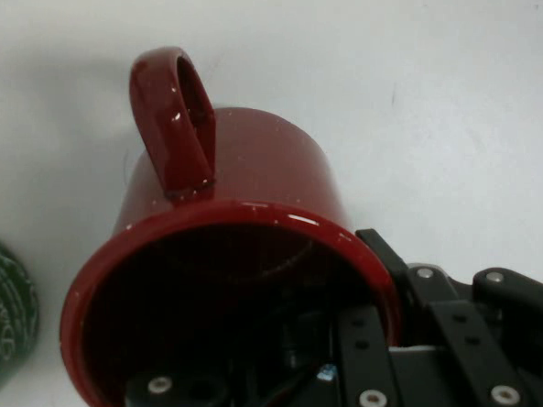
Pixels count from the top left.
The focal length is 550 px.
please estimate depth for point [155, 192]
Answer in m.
0.142 m

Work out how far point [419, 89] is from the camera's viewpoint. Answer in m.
0.247 m

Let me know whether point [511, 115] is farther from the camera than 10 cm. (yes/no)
yes

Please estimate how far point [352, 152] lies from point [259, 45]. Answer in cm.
6.3 cm

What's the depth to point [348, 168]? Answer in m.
0.251 m

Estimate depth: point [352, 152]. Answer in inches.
9.8 in

